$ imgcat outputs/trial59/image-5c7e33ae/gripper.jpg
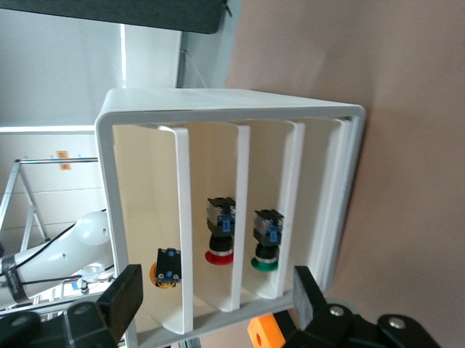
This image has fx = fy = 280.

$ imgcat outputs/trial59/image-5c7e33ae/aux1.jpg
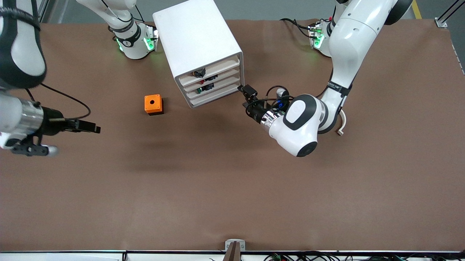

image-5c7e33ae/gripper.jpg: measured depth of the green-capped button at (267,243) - 14.3 in.
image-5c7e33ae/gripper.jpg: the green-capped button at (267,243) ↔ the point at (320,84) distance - 9.4 in.
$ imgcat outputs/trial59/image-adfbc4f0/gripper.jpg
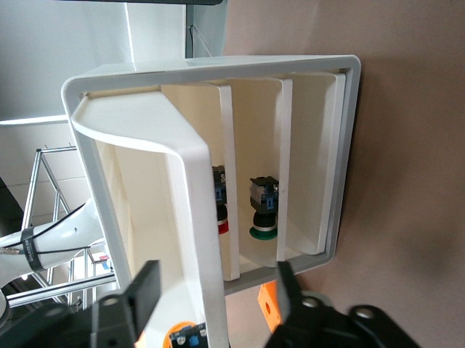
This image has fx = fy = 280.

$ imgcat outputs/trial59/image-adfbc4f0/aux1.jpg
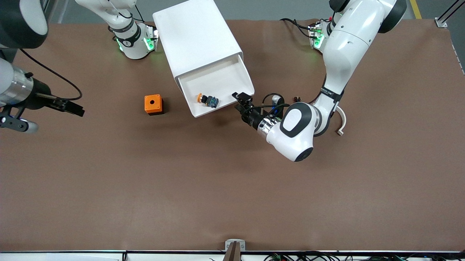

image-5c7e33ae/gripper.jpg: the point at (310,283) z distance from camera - 5.2 in.
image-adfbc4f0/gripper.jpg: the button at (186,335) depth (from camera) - 7.9 in.
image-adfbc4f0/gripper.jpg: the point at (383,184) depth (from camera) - 12.1 in.
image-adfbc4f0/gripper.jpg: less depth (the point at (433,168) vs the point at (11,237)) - The point at (433,168).
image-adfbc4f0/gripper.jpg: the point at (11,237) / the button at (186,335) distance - 25.7 in.
